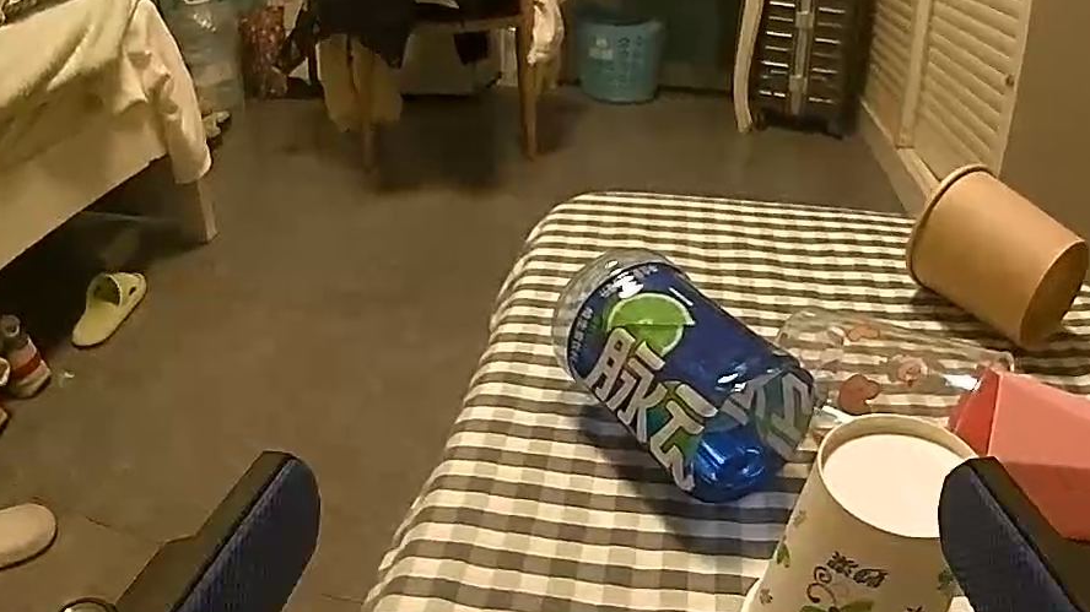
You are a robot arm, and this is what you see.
**Trimming the picture from its left side, which would disappear sooner: the blue bottle at (700, 389) or the brown paper cup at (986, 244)?**
The blue bottle

**Suppose the blue bottle at (700, 389) leans over sideways onto the brown paper cup. Which side of the blue bottle at (700, 389) should be propped, left or right, camera's view?**
Right

